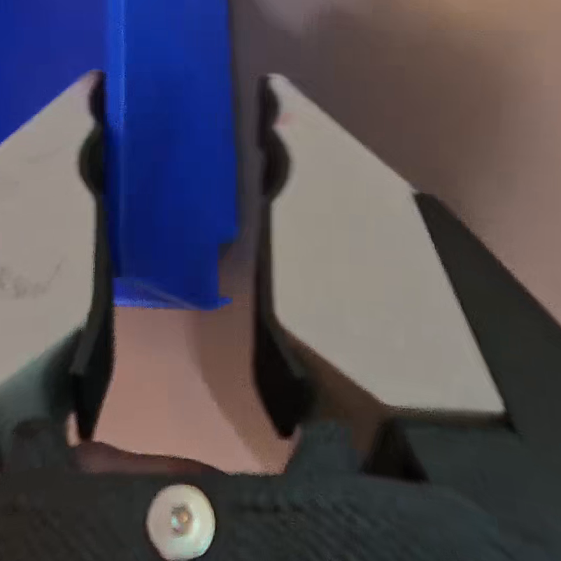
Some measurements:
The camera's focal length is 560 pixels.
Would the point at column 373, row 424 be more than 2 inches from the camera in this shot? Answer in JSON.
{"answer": true}
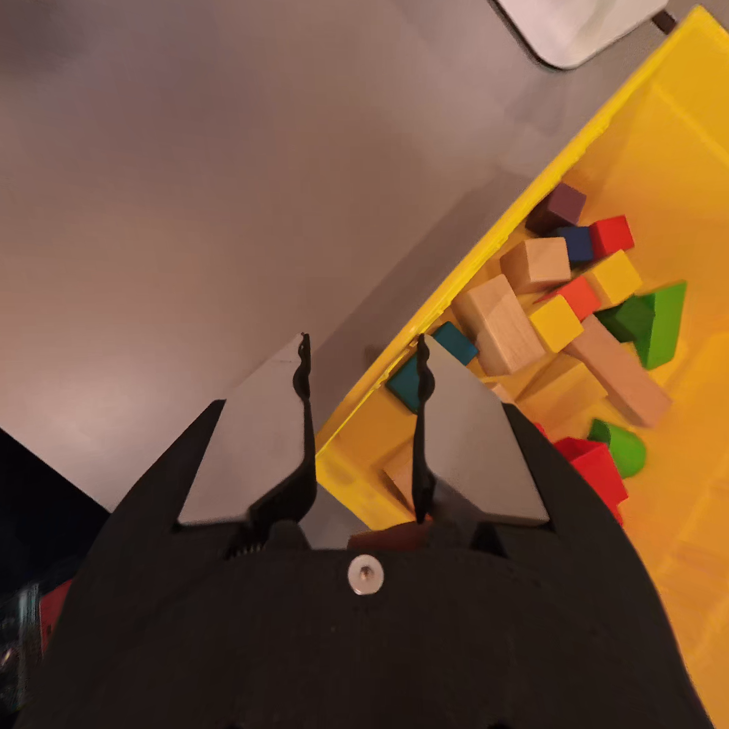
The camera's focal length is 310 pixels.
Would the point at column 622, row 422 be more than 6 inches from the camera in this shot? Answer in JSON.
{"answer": true}
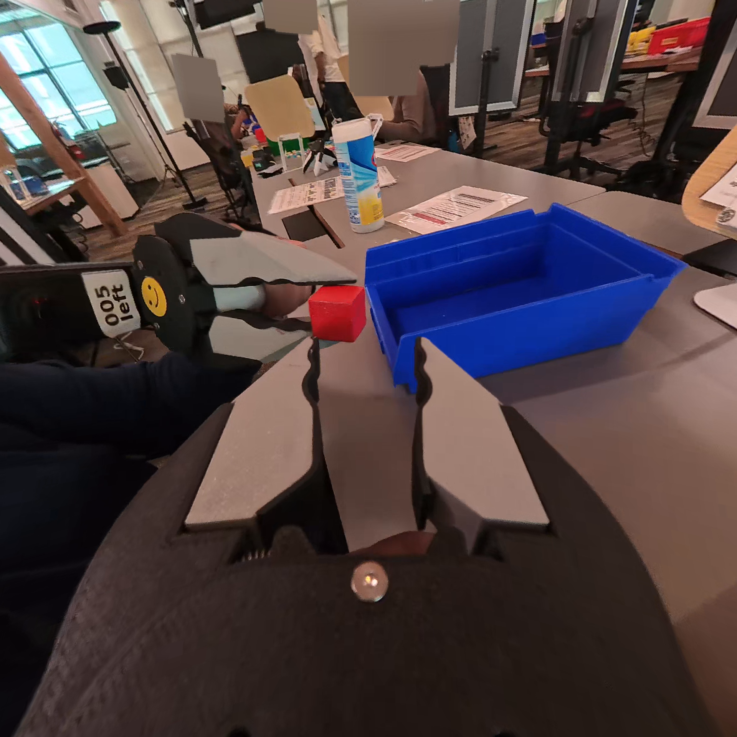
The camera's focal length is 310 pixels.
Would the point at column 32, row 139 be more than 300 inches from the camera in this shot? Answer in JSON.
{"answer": false}
